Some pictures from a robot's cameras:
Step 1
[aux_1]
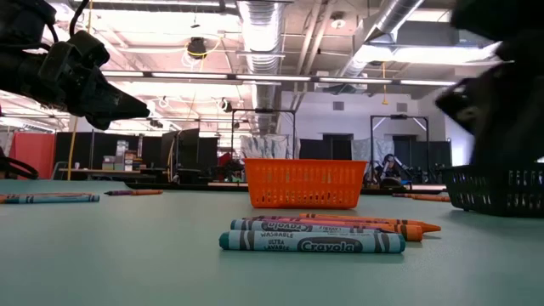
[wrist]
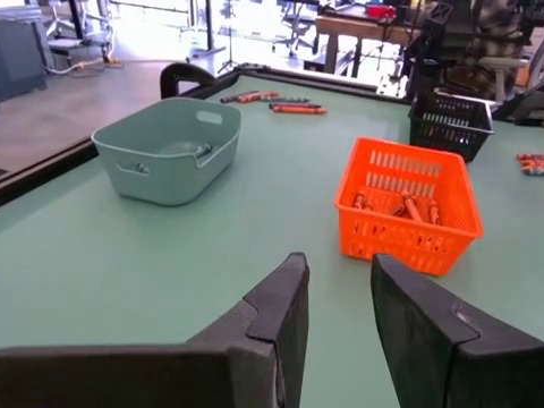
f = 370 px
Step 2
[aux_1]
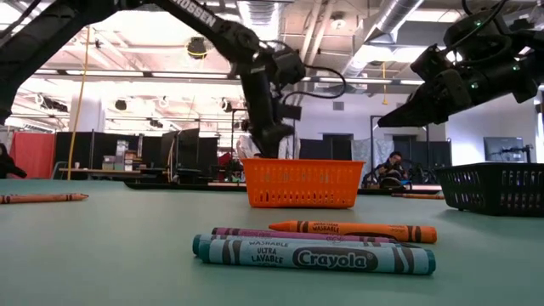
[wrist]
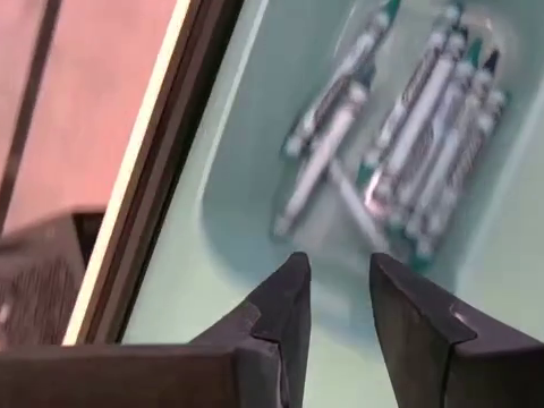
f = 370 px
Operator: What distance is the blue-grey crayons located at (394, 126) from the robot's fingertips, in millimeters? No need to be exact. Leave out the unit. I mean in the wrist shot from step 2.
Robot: 92
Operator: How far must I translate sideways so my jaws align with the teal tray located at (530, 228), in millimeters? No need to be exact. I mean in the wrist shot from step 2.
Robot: right 94
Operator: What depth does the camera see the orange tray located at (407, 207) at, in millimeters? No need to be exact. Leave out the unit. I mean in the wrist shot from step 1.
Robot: 389
